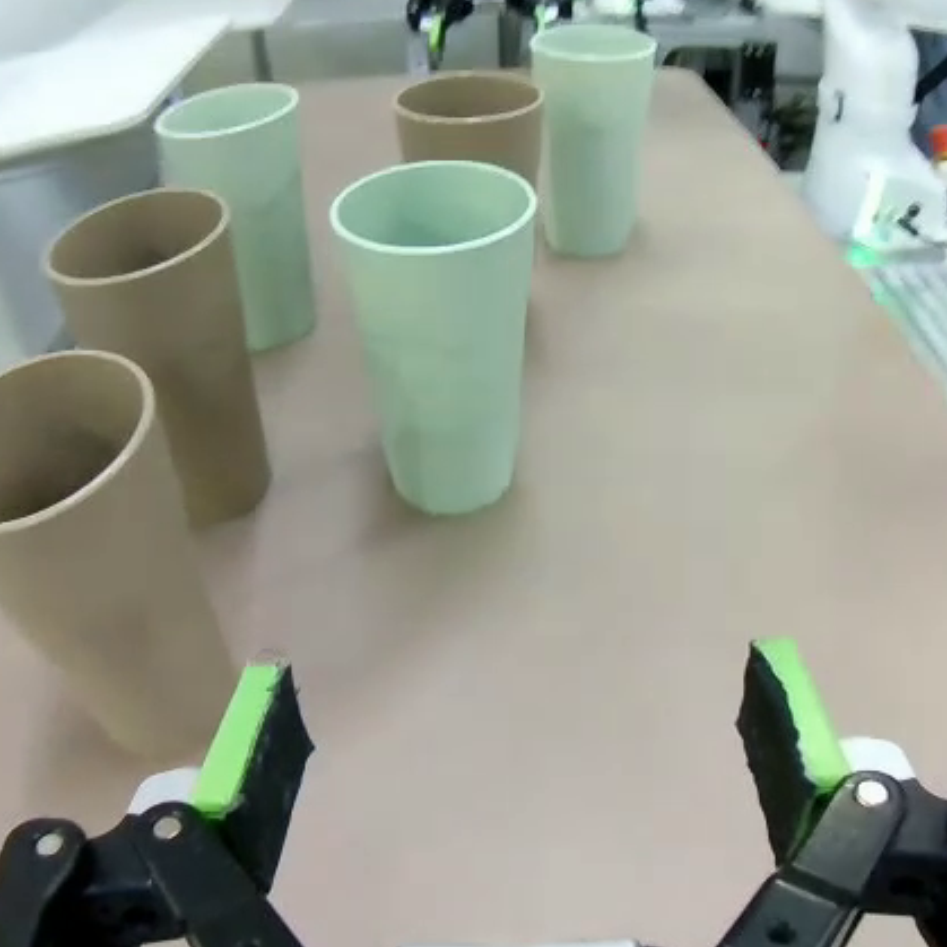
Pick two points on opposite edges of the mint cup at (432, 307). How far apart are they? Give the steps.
Physical size ~ 17.5 cm
Opposite edges: (432, 161), (432, 514)
Apparent size = 514 - 161 = 353 px
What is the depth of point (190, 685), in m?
0.301
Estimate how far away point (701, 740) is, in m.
0.315
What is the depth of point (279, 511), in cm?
43.2
